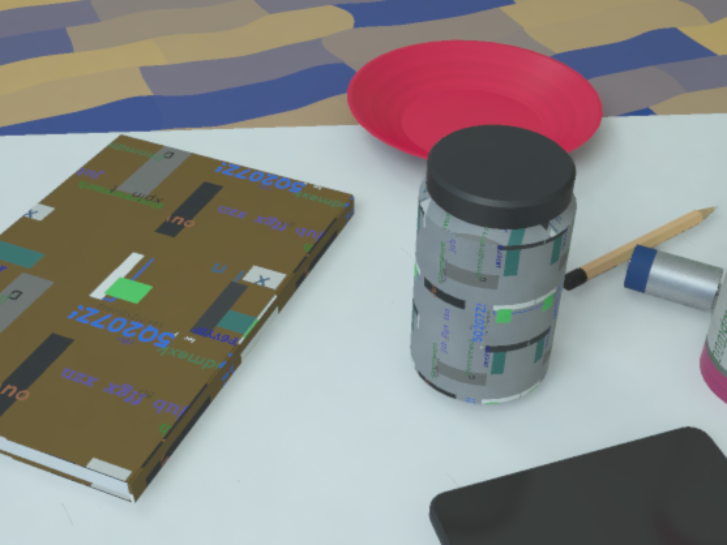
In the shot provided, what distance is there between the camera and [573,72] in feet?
2.398

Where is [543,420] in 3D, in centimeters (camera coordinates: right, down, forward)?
(8.9, 7.4, 49.9)

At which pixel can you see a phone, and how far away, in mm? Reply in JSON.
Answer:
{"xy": [602, 519], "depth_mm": 442}

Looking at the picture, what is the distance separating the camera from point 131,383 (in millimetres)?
496

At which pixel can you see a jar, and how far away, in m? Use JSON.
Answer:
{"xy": [490, 261], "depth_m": 0.443}

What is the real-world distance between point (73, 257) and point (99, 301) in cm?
4.3

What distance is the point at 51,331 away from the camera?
0.525 metres

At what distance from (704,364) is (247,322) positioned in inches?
9.42

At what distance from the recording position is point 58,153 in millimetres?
681

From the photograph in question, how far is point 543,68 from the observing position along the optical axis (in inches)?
29.32

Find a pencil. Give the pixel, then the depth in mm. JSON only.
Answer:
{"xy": [625, 250], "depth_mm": 592}

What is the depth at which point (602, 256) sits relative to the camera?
0.588 metres

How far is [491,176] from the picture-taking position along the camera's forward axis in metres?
0.442

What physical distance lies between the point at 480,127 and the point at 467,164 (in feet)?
0.111

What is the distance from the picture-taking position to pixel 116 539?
1.454ft

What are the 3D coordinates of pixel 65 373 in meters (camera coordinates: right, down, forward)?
(-0.145, 0.049, 0.501)
